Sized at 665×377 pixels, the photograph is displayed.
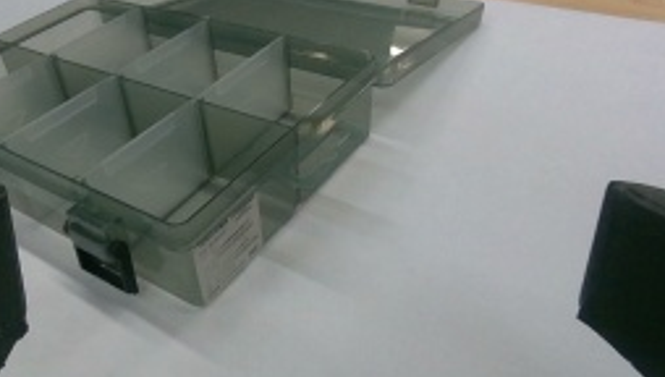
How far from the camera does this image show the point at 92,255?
19.4cm

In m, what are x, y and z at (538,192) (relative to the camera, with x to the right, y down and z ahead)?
(0.082, 0.002, 0.242)

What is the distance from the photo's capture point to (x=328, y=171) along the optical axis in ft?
0.81

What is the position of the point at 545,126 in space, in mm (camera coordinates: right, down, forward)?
(97, -28, 279)

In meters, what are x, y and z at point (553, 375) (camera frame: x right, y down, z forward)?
(0.065, 0.055, 0.174)

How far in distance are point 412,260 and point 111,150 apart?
0.477ft

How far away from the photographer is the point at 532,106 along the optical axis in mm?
293

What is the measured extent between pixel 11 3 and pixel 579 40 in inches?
16.63

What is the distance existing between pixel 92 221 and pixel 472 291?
5.19 inches

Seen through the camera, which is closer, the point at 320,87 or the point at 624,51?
the point at 320,87

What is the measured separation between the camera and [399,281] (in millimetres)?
205

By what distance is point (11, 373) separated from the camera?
174 millimetres

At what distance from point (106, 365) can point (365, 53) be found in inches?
6.39

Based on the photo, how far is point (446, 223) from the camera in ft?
0.75

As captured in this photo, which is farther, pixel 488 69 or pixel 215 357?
pixel 488 69

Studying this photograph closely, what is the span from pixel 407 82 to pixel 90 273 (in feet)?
0.64

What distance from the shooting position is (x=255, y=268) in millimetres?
211

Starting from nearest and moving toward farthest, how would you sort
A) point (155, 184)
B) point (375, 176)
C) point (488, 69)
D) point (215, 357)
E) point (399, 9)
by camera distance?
point (215, 357) → point (155, 184) → point (375, 176) → point (488, 69) → point (399, 9)

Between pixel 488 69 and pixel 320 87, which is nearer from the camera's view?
pixel 320 87

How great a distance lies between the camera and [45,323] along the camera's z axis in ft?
0.62

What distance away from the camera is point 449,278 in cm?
20.6

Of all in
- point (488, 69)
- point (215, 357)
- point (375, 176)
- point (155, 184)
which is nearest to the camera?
point (215, 357)

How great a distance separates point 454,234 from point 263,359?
0.295 ft
